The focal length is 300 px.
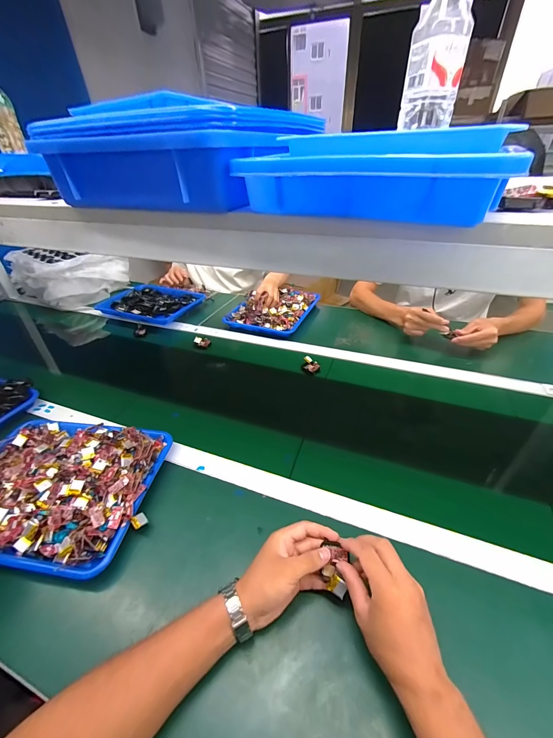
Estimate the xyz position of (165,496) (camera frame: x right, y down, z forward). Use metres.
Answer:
(-0.183, 0.209, 0.492)

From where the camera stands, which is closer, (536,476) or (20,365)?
(536,476)

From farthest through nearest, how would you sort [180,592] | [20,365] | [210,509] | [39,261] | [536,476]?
[20,365] → [39,261] → [536,476] → [210,509] → [180,592]

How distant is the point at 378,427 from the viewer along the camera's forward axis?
1.311 metres

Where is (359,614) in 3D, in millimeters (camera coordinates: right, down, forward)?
(88, 259, 316)

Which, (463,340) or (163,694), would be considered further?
(463,340)

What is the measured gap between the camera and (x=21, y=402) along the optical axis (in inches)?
25.53

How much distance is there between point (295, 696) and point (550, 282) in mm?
466

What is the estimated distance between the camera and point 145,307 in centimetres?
99.3

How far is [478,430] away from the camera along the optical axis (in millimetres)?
1060

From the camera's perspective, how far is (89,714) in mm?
271

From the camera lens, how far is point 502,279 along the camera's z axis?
0.826ft

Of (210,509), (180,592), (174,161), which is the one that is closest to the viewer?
(174,161)

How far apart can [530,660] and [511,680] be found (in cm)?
3.2

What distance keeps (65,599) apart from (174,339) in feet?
2.132

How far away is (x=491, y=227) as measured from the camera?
233mm

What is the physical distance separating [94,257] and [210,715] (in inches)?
50.83

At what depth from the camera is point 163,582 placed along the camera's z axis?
406mm

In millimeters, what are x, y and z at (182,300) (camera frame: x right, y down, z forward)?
(-325, -238, 1037)

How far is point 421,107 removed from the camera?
402 millimetres

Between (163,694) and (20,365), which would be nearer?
(163,694)

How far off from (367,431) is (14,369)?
1.443 m

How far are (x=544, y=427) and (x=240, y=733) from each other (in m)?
0.828
